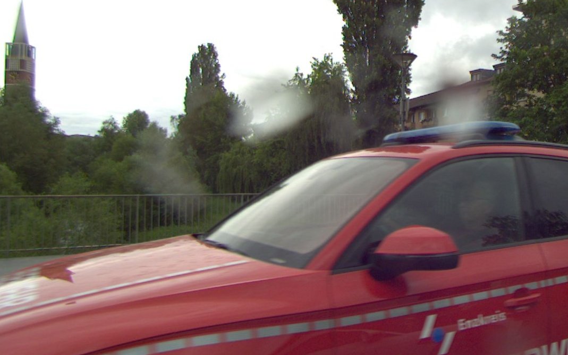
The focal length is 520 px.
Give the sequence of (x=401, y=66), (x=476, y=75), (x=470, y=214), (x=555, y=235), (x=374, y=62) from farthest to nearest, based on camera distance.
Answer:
(x=476, y=75)
(x=374, y=62)
(x=401, y=66)
(x=555, y=235)
(x=470, y=214)

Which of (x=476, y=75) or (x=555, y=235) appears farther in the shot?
(x=476, y=75)

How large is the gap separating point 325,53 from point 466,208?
6450 centimetres

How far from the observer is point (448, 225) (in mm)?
2250

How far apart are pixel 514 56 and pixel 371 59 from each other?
87.2ft

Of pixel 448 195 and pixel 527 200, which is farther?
pixel 527 200

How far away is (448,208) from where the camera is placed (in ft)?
7.64

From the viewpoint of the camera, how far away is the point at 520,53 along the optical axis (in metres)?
30.6

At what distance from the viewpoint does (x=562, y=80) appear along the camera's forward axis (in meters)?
27.9

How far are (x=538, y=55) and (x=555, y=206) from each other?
31.8 metres

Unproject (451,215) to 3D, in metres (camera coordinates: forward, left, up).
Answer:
(2.30, -0.76, -0.17)

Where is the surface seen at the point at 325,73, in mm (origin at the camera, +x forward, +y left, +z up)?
(65188, -5349, 12552)

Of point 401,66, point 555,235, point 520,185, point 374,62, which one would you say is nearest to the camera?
point 520,185

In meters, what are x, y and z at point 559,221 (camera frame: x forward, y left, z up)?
(2.72, -1.54, -0.24)

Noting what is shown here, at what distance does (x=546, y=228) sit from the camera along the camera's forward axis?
269 cm

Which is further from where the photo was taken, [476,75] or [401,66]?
[476,75]

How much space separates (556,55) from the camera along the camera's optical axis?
3174 centimetres

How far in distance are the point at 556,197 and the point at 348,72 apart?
5574 cm

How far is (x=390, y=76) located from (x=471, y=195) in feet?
174

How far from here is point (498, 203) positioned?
7.99ft

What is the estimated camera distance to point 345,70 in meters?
57.2

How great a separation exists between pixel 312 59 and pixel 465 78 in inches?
796

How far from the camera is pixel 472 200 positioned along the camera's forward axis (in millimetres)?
2354
